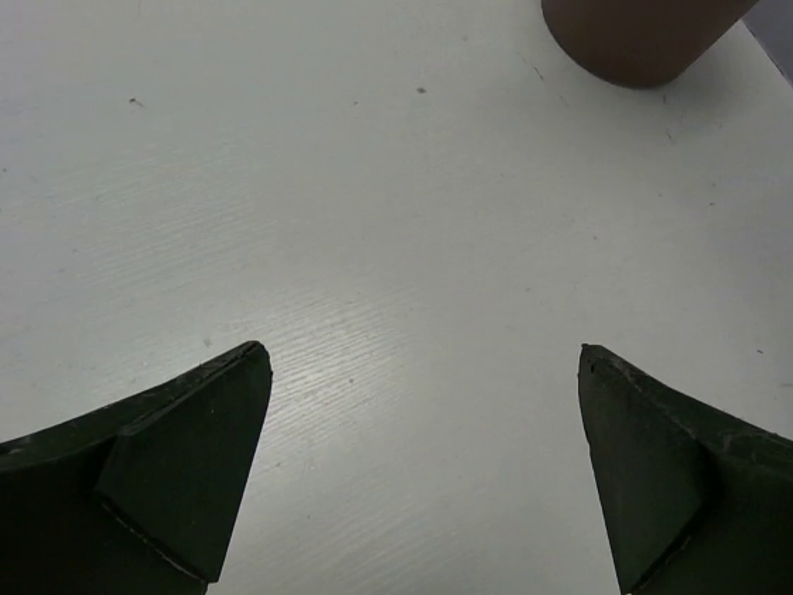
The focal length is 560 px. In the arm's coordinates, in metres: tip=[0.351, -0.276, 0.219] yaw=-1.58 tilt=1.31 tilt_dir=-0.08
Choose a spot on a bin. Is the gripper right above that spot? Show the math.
Bin: at (652, 21)
Going straight down, the gripper lands at: (338, 454)
Error right in the picture ≈ 0.207 m
Error up in the picture ≈ 0.326 m
Picture right, in the arm's axes = (cos(yaw), sin(yaw)) = (cos(-1.58), sin(-1.58)) = (-0.009, -1.000)
Picture up, in the arm's axes = (-sin(yaw), cos(yaw)) = (1.000, -0.009)
Move = error right × picture right + error up × picture up = 0.207 × (-0.009, -1.000) + 0.326 × (1.000, -0.009) = (0.324, -0.210) m
Target = tip + move = (0.351, -0.276) + (0.324, -0.210) = (0.675, -0.486) m
Distance to move = √(0.324² + (-0.210)²) = 0.386 m
Lined up (within 0.02 m)? 0.386 ≥ 0.02, so no
